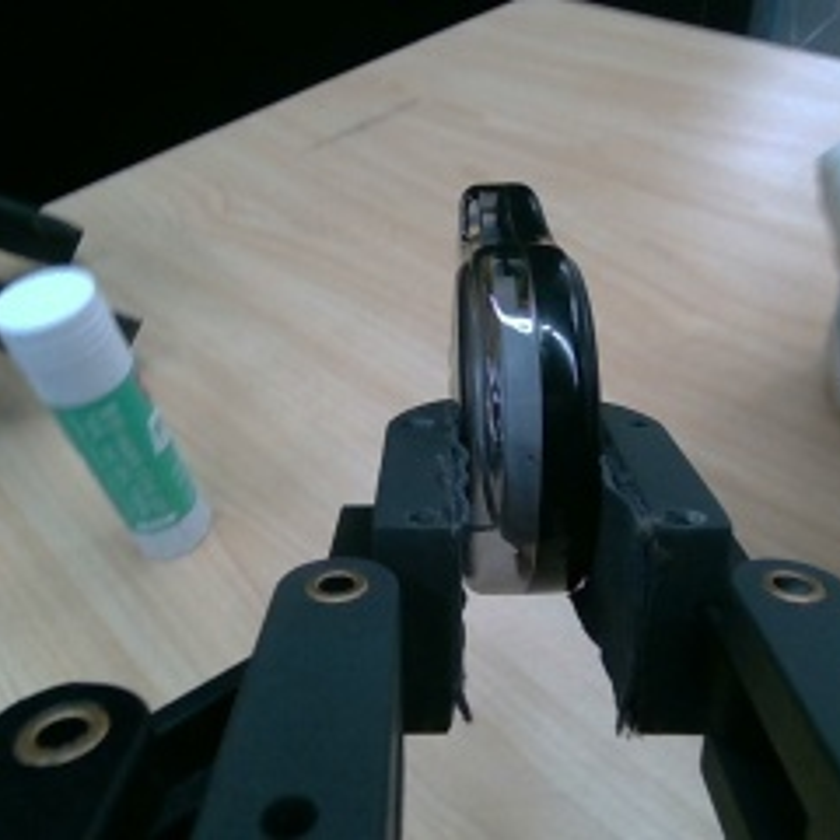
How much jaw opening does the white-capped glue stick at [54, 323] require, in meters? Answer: about 0.023 meters
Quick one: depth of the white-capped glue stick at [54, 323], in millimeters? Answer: about 180 millimeters
